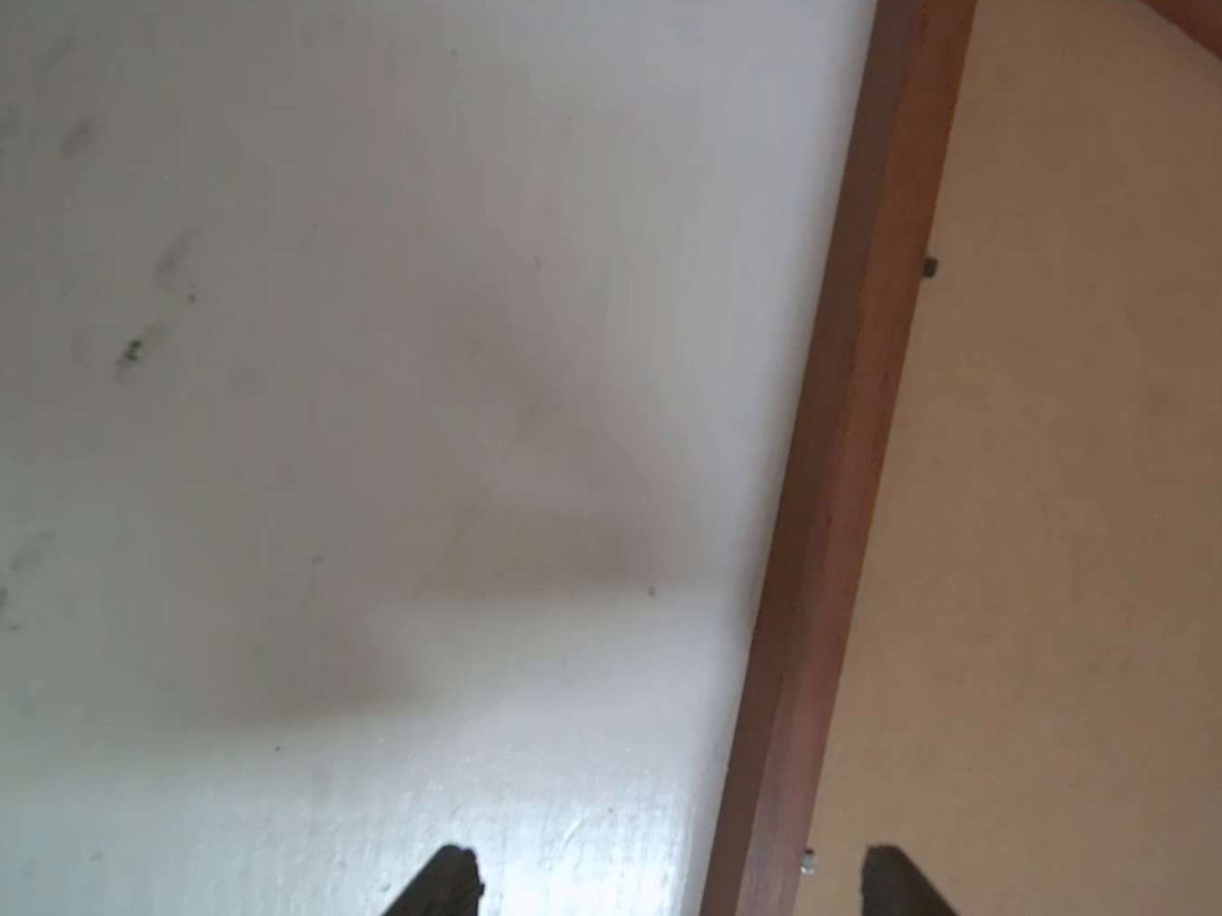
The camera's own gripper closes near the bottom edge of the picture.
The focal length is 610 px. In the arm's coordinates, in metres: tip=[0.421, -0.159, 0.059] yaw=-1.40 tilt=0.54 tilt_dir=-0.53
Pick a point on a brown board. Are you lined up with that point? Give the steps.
Brown board: at (1217, 415)
Spot straight below the gripper: (598, 772)
Error right in the image ≈ 0.191 m
Error up in the image ≈ 0.080 m
Image right, in the arm's axes = (cos(yaw), sin(yaw)) = (cos(-1.40), sin(-1.40)) = (0.170, -0.985)
Image up, in the arm's axes = (-sin(yaw), cos(yaw)) = (0.985, 0.170)
Move = error right * image right + error up * image up = 0.191 * (0.170, -0.985) + 0.080 * (0.985, 0.170) = (0.111, -0.175) m
Goal = tip + move = (0.421, -0.159) + (0.111, -0.175) = (0.532, -0.334) m
Distance to move = sqrt(0.111^2 + (-0.175)^2) = 0.207 m
Lined up (within 0.02 m)? 0.207 >= 0.02, so no
